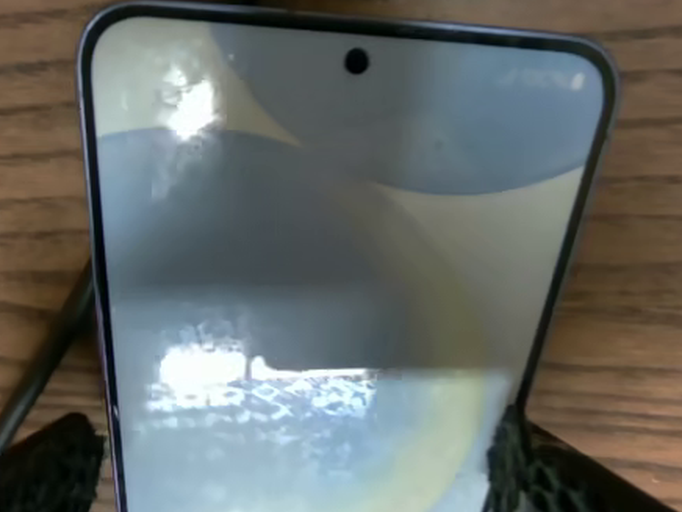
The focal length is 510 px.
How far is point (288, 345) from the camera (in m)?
0.09
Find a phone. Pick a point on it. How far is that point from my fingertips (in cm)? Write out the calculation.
Where the fingertips would meet: pixel (298, 442), depth: about 9.5 cm
Phone: pixel (341, 160), depth: about 7.4 cm
Ahead = object depth - fingertip depth = 7.4 - 9.5 = -2.1 cm
Right of the fingertips: about 0.7 cm
Down from the fingertips: about -4.8 cm
Straight-line distance = sqrt(ahead^2 + right^2 + down^2) = sqrt((-2.1)^2 + 0.7^2 + (-4.8)^2) = 5.3 cm
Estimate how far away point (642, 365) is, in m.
0.10
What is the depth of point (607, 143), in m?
0.08
